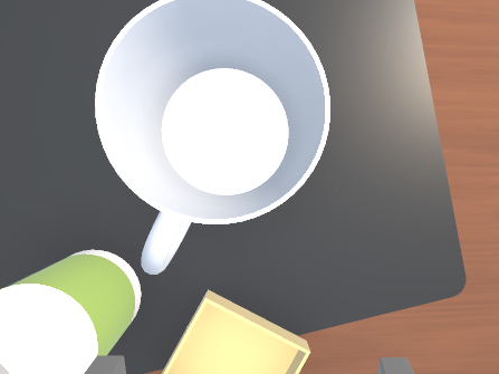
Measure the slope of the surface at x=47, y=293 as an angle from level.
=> 90 deg
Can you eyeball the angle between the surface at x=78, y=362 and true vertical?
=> 27 deg
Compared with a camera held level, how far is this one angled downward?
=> 88 deg
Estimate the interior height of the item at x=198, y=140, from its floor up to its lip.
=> 102 mm
